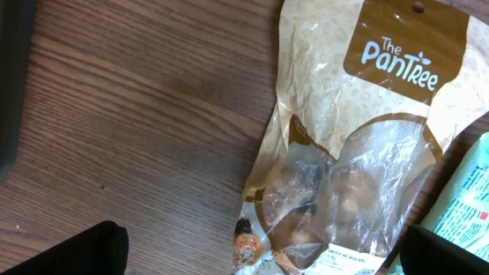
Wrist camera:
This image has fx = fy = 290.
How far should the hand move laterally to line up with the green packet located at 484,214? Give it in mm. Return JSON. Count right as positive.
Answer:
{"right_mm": 153}
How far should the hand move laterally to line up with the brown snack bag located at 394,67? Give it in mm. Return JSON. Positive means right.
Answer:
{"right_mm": 78}
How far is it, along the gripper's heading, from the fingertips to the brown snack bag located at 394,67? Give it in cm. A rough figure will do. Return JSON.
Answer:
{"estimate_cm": 9}
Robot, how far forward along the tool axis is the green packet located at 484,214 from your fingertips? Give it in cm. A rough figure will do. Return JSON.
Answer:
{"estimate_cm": 8}
